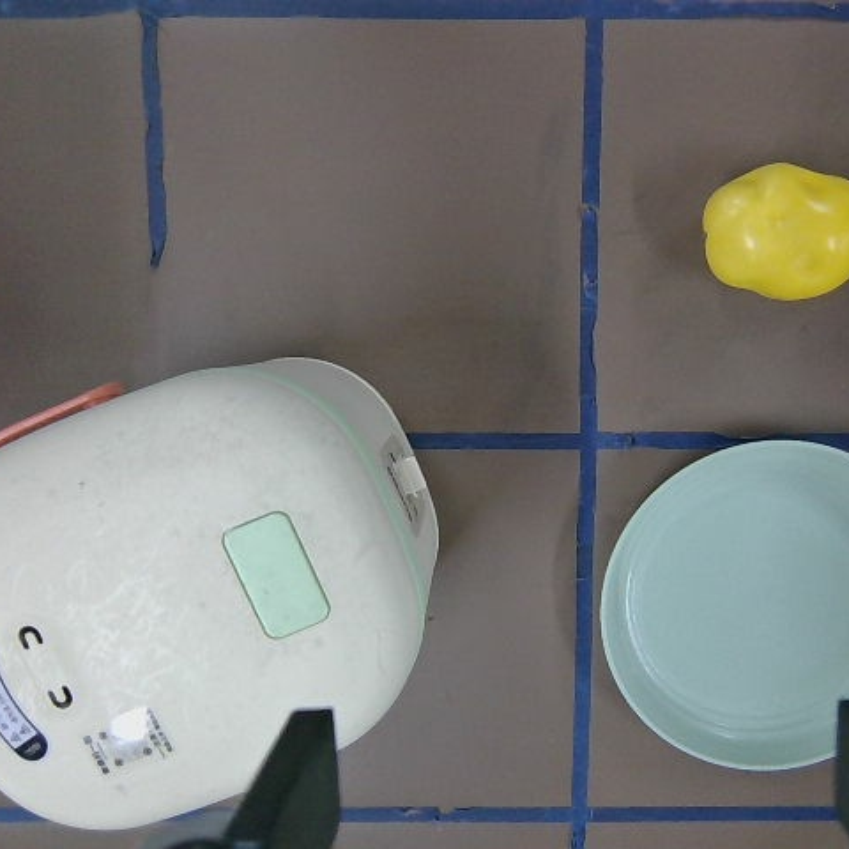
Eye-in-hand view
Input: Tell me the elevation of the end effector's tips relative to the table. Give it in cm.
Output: 33.1 cm
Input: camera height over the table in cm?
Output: 48.0 cm
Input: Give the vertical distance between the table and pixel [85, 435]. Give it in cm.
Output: 18.2 cm
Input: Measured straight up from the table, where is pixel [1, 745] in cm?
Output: 18.9 cm
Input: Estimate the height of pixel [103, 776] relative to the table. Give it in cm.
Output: 18.9 cm
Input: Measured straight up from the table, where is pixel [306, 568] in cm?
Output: 18.8 cm
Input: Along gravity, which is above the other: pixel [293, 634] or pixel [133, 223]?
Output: pixel [293, 634]
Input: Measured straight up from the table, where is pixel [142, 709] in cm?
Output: 18.9 cm
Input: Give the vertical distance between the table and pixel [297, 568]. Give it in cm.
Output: 18.8 cm
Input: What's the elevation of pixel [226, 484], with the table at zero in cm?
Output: 18.8 cm
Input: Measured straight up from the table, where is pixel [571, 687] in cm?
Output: 0.0 cm
